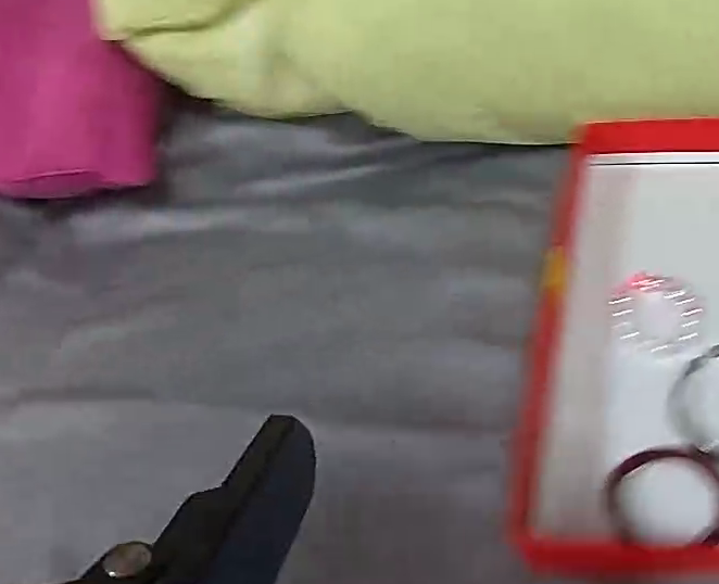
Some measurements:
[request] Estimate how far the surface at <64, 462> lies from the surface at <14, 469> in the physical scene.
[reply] 4.8 cm.
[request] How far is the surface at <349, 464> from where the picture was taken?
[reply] 29.9 cm.
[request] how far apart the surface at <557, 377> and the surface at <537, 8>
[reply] 21.7 cm.
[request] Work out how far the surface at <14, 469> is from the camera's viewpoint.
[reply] 37.0 cm.
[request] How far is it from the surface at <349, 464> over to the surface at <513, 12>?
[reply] 26.8 cm.
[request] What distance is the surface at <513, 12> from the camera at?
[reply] 36.2 cm.
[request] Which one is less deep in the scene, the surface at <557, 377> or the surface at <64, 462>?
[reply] The surface at <557, 377>.
